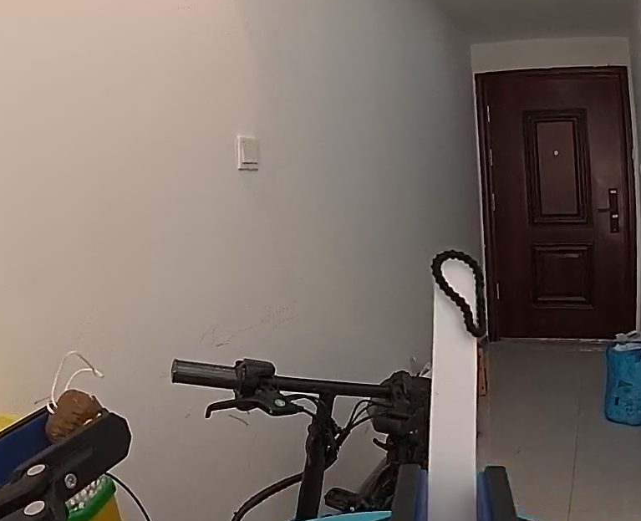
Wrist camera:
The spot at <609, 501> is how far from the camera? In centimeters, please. ~154.2 cm
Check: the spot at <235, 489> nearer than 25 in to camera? No
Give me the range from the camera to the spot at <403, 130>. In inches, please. ~96.4 in
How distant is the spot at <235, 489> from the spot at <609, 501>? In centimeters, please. ~137.3 cm
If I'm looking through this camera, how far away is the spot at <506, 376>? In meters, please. ~3.122 m
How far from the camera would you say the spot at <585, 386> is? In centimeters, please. ~273.1 cm
